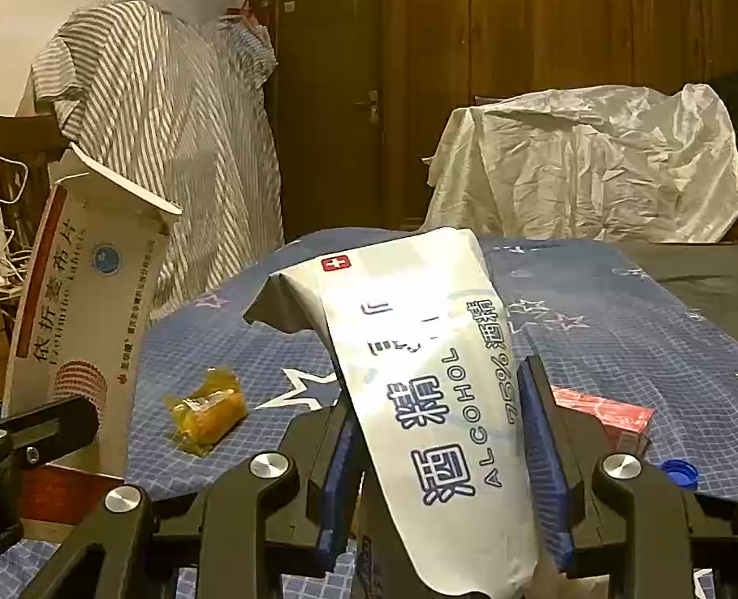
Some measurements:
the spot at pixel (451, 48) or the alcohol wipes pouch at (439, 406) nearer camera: alcohol wipes pouch at (439, 406)
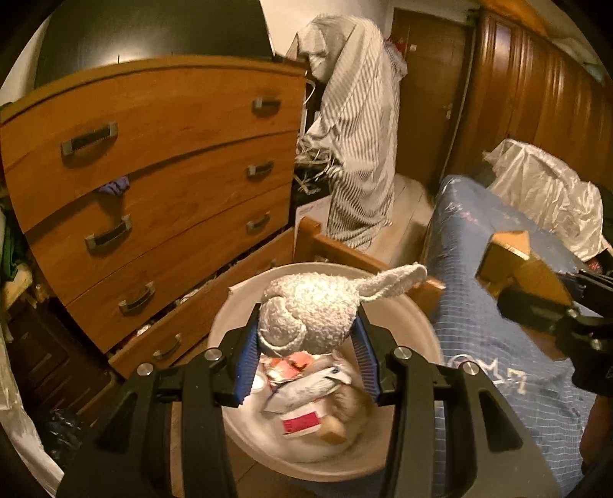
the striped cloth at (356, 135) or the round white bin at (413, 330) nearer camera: round white bin
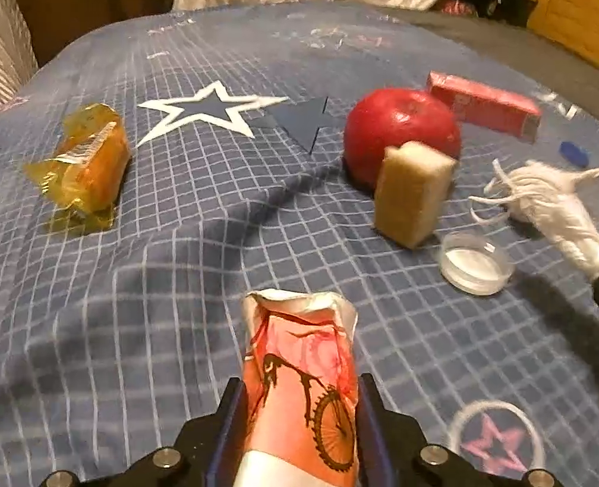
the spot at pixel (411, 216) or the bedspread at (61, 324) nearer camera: bedspread at (61, 324)
